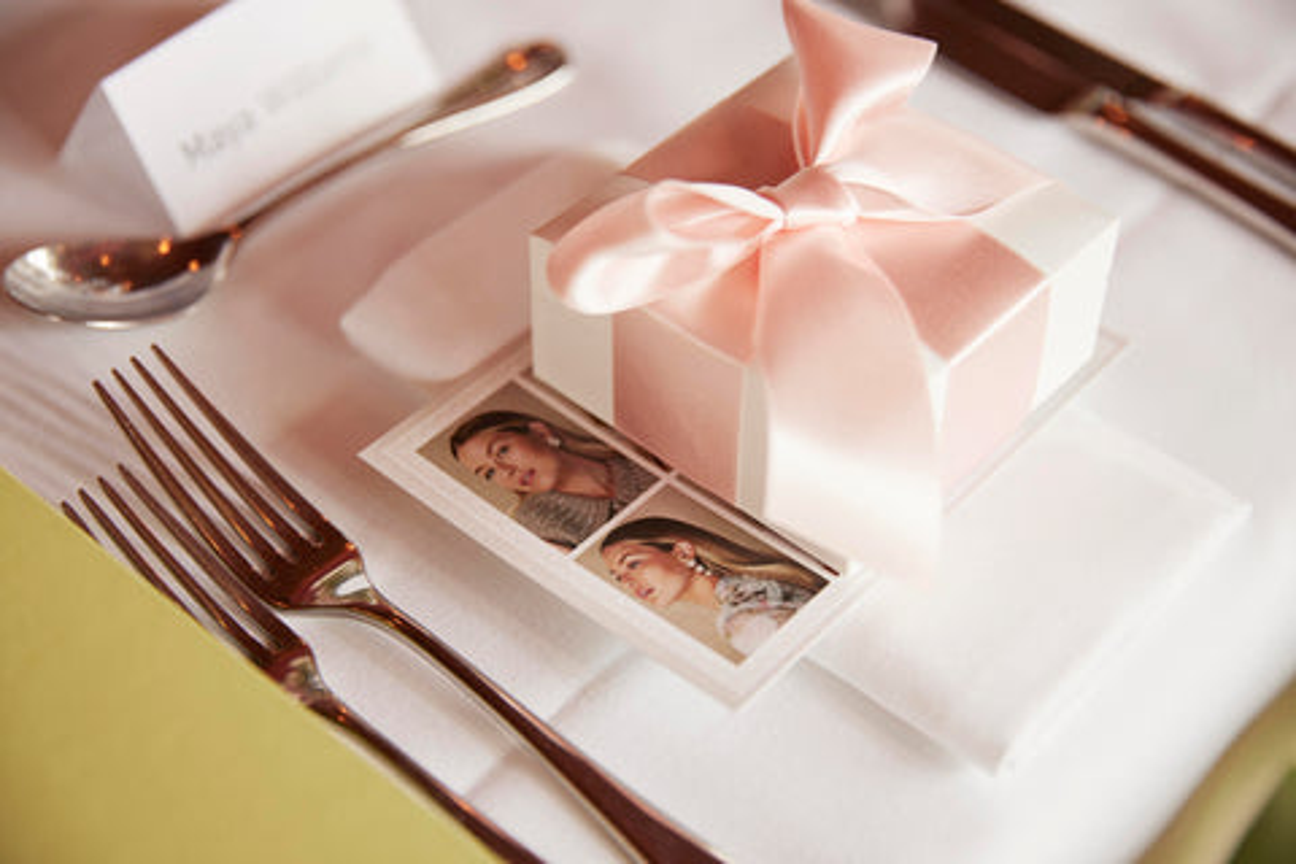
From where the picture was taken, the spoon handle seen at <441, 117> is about 61.1 centimeters away.
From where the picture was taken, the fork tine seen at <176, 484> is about 50.4 centimeters away.
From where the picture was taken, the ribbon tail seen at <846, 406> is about 46.2 centimeters away.
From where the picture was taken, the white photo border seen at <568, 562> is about 48.3 centimeters away.
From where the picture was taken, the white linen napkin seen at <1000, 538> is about 49.3 centimeters away.
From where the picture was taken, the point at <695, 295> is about 47.2 centimeters away.
